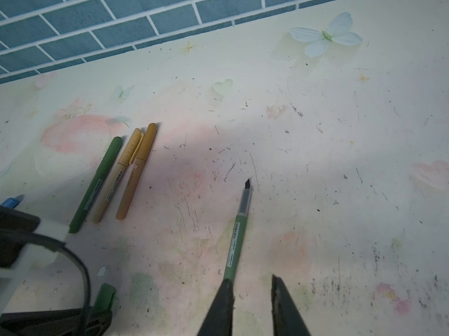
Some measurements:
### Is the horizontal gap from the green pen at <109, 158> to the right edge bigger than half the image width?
Yes.

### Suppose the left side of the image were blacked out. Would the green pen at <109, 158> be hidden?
Yes.

